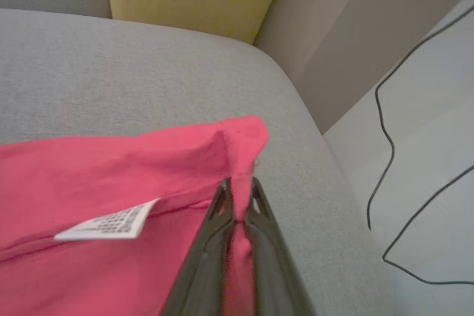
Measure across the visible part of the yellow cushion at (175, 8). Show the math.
Actual size ≈ 30.4 cm
Edge pixels: (111, 8), (267, 8)
Size in pixels = 267 − 111 = 156 px
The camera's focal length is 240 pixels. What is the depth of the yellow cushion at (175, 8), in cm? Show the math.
Distance from the camera = focal length × actual size ÷ size in pixels = 240 × 30.4 ÷ 156 = 46.8 cm
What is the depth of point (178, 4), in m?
0.416
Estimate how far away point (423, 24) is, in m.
0.415
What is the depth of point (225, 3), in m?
0.434
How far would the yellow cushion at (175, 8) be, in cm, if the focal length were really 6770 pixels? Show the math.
Distance from the camera = focal length × actual size ÷ size in pixels = 6770 × 30.4 ÷ 156 = 1319.3 cm
